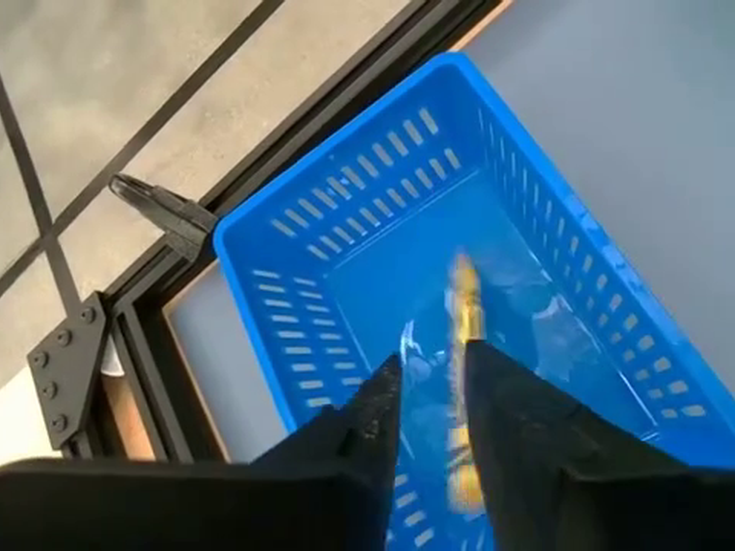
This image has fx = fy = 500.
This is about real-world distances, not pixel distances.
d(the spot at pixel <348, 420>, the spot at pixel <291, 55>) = 147.3 centimetres.
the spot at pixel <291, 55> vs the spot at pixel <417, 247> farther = The spot at pixel <291, 55>.
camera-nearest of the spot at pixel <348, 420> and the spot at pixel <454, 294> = The spot at pixel <348, 420>.
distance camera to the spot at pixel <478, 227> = 20.7 centimetres.
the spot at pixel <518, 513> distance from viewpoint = 7.0 centimetres.
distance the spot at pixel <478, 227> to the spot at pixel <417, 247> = 2.8 centimetres.
